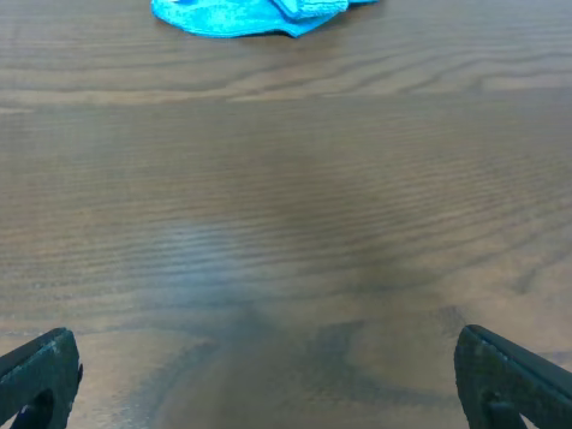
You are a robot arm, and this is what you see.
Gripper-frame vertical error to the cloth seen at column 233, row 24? 8.1 centimeters up
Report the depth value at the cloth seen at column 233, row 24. 34.1 centimeters
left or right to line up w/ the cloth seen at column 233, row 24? Left
